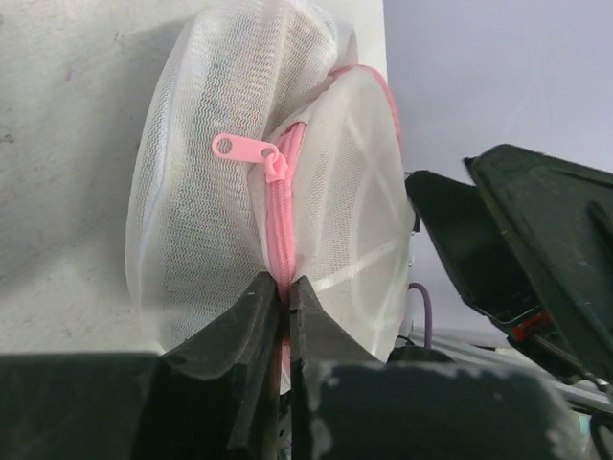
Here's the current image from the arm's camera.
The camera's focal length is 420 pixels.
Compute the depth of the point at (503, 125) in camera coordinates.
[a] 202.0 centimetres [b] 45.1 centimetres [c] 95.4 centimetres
b
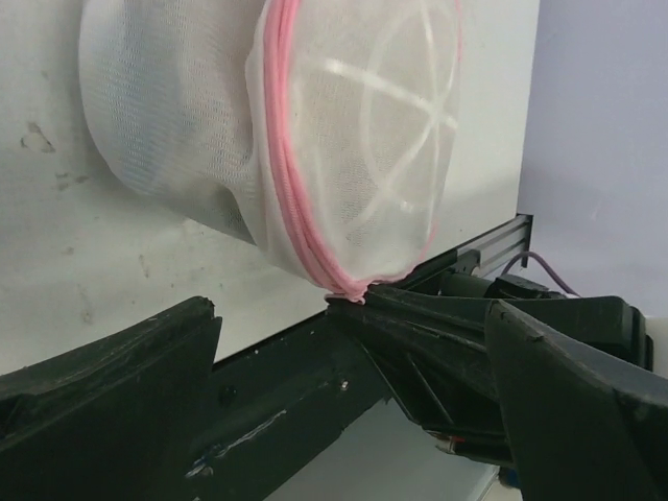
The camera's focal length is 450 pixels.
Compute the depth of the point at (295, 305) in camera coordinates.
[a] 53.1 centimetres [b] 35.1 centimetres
b
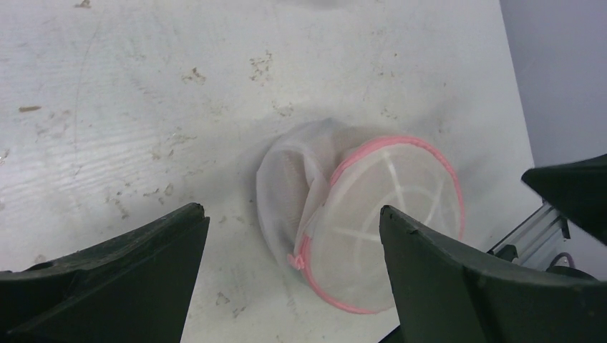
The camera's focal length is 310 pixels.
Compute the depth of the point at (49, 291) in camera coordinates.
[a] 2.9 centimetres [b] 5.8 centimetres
b
